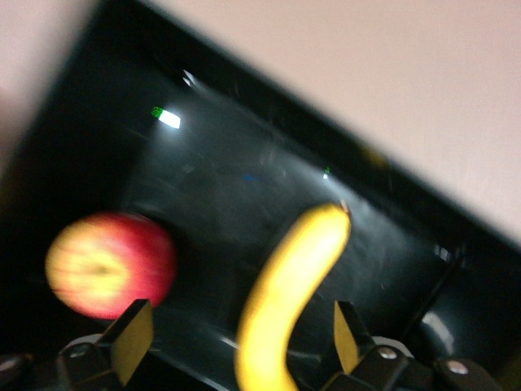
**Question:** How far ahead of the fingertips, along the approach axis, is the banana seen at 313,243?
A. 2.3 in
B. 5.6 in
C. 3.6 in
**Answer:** A.

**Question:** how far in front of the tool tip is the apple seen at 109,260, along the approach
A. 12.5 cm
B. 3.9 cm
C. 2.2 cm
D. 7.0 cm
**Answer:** B.

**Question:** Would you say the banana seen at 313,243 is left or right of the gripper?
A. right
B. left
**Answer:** A.

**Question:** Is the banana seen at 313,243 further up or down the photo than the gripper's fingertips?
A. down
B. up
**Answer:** B.

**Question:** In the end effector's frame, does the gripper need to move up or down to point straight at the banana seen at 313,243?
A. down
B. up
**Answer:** B.

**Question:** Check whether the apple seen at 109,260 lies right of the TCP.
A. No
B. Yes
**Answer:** A.

